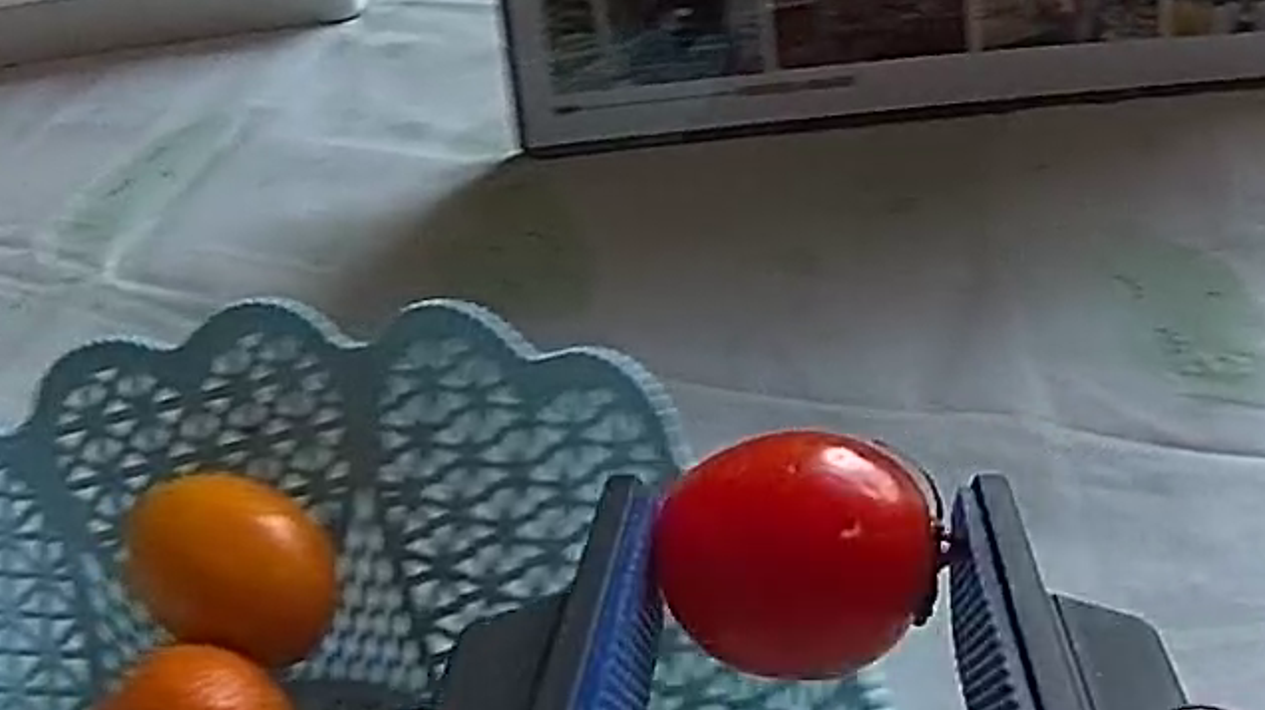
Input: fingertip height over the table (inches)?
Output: 4 in.
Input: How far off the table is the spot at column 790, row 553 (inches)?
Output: 5 in.
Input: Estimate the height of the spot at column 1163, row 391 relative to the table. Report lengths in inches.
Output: 0 in.
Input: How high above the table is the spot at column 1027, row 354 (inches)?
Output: 0 in.
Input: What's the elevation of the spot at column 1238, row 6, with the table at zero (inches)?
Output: 1 in.
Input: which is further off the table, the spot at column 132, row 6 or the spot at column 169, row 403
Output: The spot at column 169, row 403.
